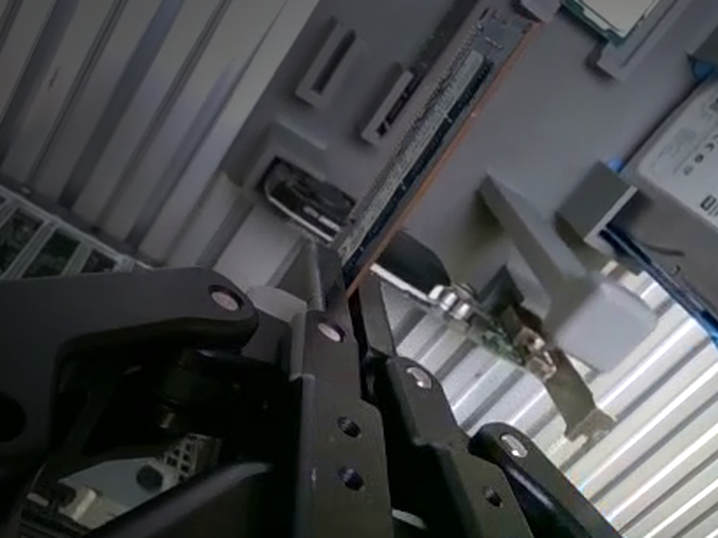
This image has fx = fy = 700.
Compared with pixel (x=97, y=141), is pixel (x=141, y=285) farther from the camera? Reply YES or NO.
NO
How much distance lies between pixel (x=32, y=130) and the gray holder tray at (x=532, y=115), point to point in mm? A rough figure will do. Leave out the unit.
246
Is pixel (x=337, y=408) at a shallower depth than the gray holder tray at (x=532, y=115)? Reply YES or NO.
YES
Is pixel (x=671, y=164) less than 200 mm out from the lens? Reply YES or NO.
NO
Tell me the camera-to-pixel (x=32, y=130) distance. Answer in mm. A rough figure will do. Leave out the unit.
335
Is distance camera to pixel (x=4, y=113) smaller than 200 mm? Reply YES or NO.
NO
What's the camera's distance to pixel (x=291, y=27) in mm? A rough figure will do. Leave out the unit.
327
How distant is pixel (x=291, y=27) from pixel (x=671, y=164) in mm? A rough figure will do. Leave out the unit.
185
